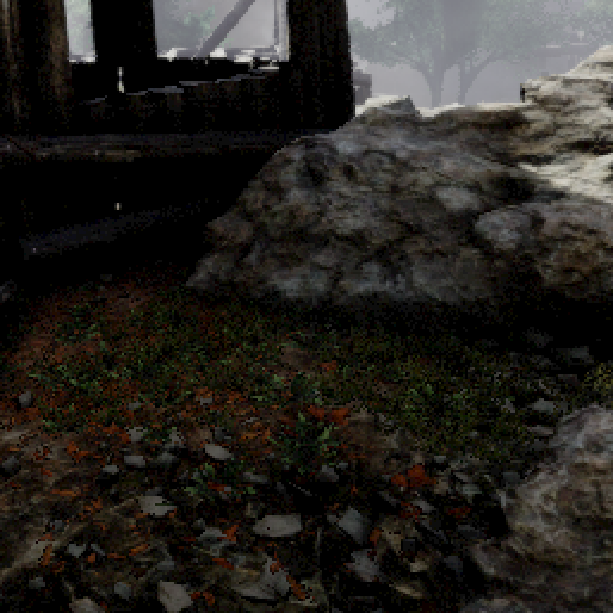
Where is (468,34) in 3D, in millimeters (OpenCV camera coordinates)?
(6659, -11821, 34587)

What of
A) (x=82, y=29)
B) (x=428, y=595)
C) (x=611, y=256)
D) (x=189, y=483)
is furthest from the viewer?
(x=82, y=29)

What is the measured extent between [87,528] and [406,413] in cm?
147

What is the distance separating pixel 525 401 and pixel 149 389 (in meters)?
1.72

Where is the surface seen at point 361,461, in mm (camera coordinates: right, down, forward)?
(191, 624, 3237)

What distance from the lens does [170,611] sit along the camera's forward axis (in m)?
2.33

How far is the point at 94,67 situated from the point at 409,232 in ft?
18.2

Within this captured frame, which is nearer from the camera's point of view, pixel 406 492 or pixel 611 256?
pixel 406 492

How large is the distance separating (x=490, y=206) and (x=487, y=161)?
481 millimetres

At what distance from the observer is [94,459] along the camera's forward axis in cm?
315

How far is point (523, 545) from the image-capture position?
1984 millimetres

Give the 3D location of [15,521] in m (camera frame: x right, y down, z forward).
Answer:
(-1.10, 0.81, 2.75)

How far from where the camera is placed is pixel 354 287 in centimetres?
456

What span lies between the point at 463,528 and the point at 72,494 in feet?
4.70

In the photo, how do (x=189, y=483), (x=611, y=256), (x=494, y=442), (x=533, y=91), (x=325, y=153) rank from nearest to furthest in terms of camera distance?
(x=189, y=483), (x=494, y=442), (x=611, y=256), (x=325, y=153), (x=533, y=91)

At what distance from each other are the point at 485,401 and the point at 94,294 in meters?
2.53

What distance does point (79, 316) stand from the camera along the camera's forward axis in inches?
175

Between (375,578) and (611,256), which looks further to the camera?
(611,256)

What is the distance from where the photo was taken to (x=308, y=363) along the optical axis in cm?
402

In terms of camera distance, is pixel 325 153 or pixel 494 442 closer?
pixel 494 442

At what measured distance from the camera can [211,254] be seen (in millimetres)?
4988

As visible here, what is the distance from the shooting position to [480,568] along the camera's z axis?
1.96 m

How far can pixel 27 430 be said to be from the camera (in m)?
3.33
